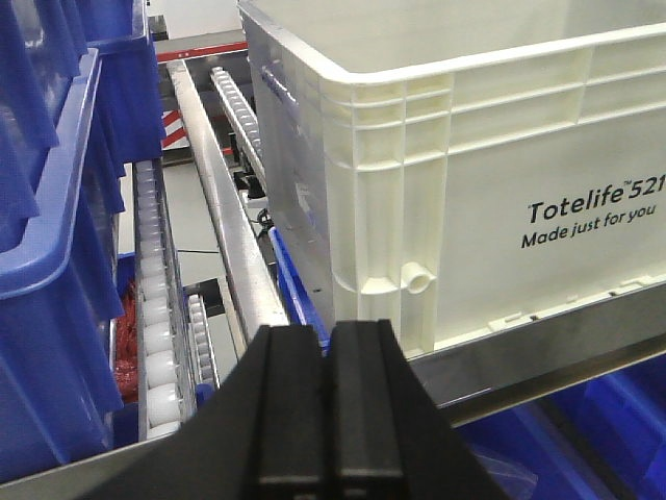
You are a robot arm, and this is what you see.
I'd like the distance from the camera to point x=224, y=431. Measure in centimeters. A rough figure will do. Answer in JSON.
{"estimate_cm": 8}
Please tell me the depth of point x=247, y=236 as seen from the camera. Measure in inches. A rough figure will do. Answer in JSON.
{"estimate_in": 19}
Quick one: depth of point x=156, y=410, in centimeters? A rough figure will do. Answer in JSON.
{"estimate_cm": 38}
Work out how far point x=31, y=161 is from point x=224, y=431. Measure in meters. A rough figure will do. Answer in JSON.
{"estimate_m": 0.29}
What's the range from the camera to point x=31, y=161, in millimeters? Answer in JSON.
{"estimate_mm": 313}
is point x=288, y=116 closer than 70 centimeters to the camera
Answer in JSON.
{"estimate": true}
